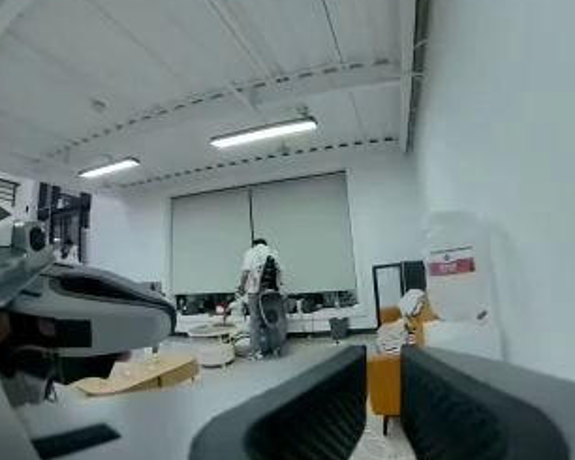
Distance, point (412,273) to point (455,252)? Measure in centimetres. Approximately 250.5 cm
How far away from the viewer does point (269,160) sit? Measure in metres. Approximately 4.463 m
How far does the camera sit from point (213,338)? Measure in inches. Approximately 164.3 in
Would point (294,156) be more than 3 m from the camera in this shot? Yep
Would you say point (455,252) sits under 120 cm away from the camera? Yep
